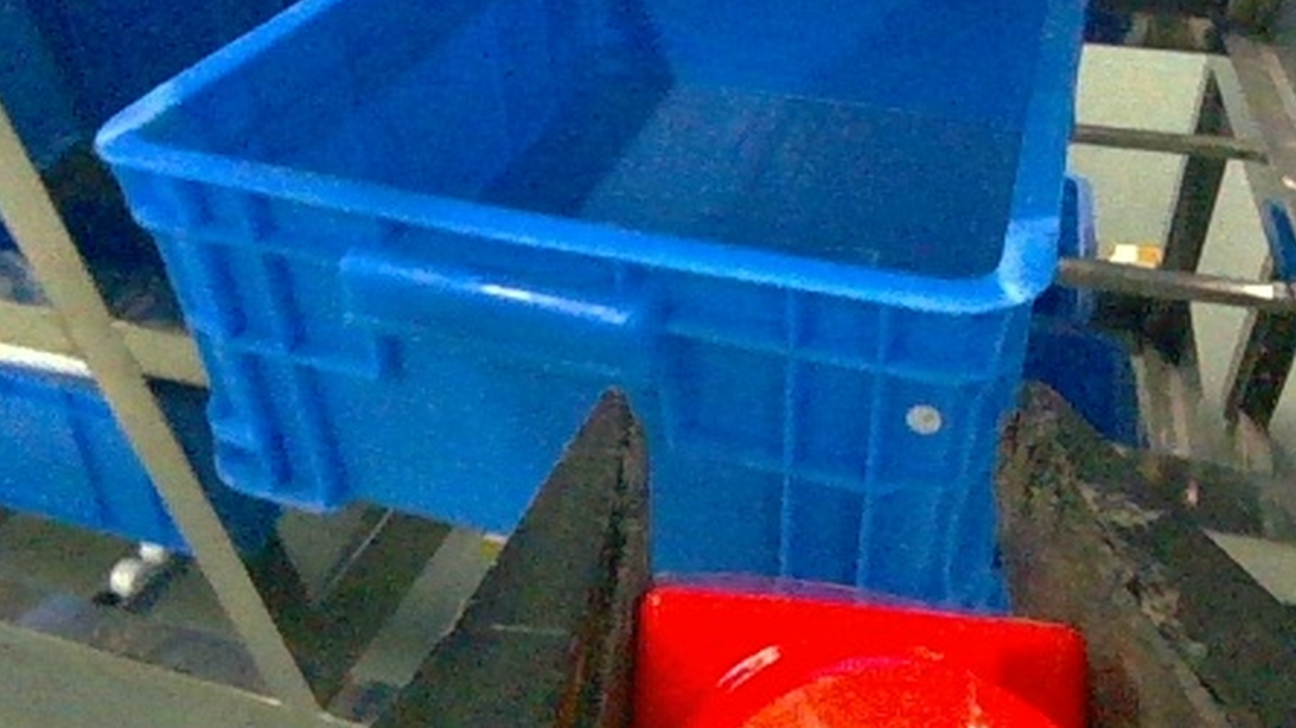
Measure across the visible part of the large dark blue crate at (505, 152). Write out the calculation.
Physical span ≈ 32.4 cm
Edges: (127, 109), (1058, 217)
Span in pixels = √((1058 − 127)² + (217 − 109)²) = 937 px
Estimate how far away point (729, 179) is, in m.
0.700
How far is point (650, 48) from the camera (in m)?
0.790
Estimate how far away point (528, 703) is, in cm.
6.4
